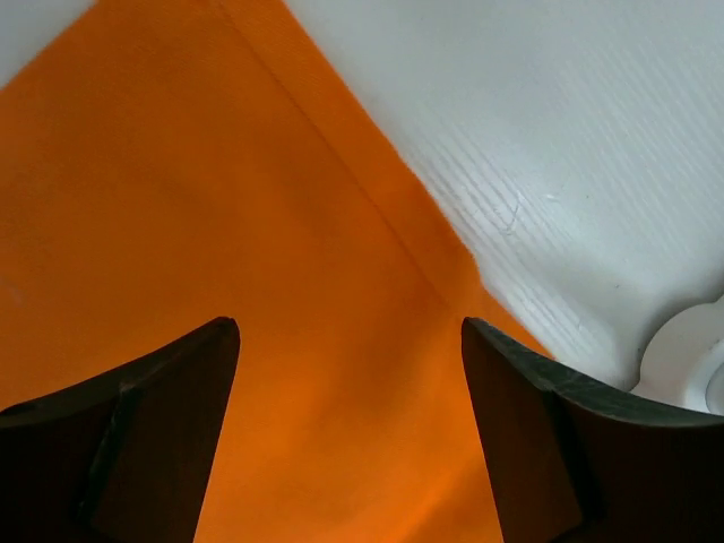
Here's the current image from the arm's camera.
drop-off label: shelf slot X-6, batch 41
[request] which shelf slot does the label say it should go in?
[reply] the label says it goes in shelf slot X-6.
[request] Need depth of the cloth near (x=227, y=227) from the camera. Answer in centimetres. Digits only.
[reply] 18.1
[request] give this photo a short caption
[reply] gripper over orange fabric
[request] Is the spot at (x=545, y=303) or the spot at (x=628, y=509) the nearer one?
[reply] spot at (x=628, y=509)
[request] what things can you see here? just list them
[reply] orange cloth, white surface, rounded white object, two dark gripper fingers
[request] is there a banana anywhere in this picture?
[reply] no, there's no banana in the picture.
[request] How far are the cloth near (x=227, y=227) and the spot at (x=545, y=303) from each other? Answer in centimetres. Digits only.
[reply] 14.7
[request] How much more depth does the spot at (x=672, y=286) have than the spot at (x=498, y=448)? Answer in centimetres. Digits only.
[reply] 10.2
